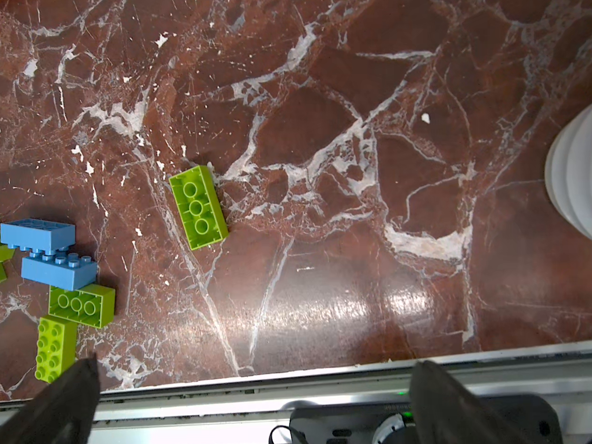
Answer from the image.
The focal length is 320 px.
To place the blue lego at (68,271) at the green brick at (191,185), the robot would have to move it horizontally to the right in the image.
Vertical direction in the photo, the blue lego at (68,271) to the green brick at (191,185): up.
